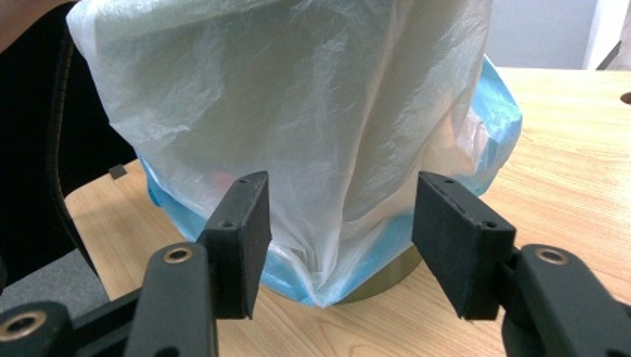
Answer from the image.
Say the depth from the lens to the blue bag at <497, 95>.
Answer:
It's 17.0cm away.
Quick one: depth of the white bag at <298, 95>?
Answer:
Roughly 11.3cm.
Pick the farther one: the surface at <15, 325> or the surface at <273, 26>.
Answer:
That's the surface at <273, 26>.
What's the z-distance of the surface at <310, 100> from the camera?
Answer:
The surface at <310, 100> sits about 11.3cm away.
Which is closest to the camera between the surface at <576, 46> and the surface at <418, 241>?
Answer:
The surface at <418, 241> is closest.
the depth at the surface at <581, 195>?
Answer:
Maybe 25.6cm.
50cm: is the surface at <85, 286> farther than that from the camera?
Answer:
Yes.
